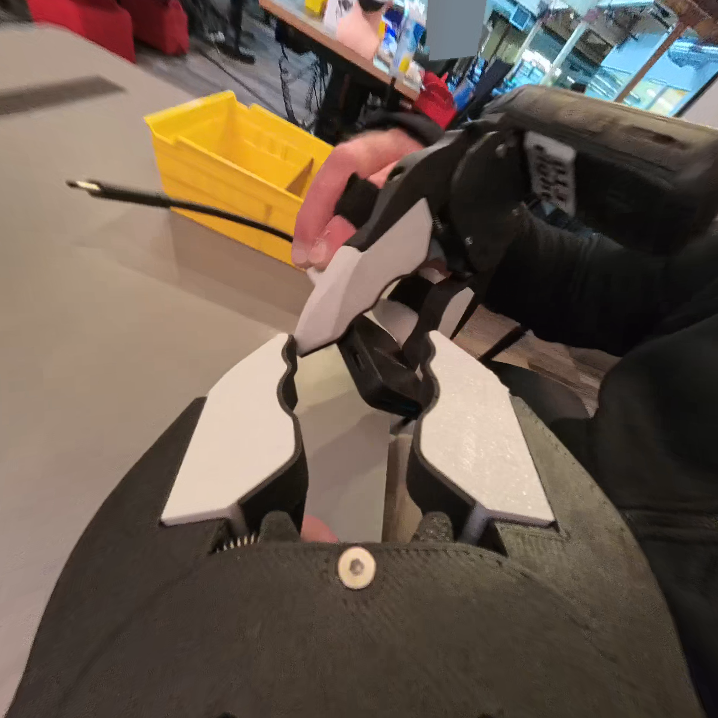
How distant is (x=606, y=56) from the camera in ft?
15.457

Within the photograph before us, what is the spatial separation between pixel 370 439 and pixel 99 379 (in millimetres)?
251

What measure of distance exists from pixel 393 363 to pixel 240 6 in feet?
15.317

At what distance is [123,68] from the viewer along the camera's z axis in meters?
0.577

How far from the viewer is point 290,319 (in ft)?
1.241

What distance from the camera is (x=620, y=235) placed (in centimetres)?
13.2

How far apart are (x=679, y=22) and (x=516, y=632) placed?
24.311ft

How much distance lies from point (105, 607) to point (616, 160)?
188mm

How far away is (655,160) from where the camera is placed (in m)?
0.104

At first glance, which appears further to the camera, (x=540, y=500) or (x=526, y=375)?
(x=526, y=375)

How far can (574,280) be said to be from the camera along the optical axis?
313 mm

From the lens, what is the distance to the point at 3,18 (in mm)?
1777

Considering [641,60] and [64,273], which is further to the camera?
[641,60]

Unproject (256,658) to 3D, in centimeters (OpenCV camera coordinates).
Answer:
(-1.4, 4.0, 4.0)

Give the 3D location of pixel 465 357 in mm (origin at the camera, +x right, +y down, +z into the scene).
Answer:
(38, -1, 107)

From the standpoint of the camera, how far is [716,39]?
12.824 ft

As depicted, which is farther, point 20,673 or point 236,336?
point 236,336

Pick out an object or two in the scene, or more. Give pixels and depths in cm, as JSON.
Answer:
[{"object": "black switch", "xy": [379, 373], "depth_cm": 13.0}]
